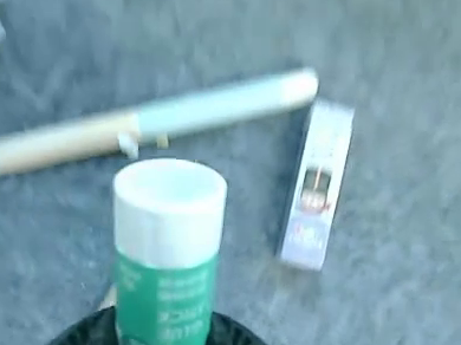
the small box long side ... 6 cm.
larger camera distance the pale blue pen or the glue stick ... The pale blue pen.
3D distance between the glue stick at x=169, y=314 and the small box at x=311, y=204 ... 11 cm.
